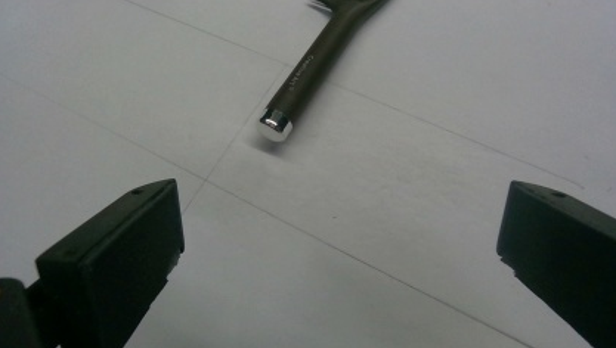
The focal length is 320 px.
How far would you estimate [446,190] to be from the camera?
17.7cm

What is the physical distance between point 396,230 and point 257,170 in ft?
0.274

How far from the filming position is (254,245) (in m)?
0.167

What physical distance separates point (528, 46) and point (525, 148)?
8.0 centimetres

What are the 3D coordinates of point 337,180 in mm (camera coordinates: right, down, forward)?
(17, 4, 180)

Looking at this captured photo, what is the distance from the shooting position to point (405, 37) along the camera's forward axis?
22.0cm

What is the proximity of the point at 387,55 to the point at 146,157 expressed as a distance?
165 mm

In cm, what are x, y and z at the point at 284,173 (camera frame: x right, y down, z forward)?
(-1.3, 0.0, 18.3)

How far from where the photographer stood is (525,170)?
0.182m

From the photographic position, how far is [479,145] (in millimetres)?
188

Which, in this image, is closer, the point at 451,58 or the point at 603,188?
the point at 603,188

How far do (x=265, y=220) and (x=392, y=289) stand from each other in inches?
2.91

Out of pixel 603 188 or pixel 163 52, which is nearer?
pixel 603 188

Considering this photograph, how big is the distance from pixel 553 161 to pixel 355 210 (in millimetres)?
120

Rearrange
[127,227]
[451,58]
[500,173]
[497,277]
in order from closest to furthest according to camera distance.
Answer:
[127,227] → [497,277] → [500,173] → [451,58]

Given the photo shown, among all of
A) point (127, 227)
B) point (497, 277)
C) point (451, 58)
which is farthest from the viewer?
point (451, 58)

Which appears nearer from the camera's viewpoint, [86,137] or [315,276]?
[315,276]

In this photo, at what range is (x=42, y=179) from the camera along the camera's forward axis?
7.20 inches

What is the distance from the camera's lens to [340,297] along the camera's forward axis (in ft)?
0.517

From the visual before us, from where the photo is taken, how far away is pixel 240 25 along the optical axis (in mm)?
226

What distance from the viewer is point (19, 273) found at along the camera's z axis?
0.163 m

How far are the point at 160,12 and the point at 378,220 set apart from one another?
0.212 m

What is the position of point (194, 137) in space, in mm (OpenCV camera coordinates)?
(-68, -22, 192)
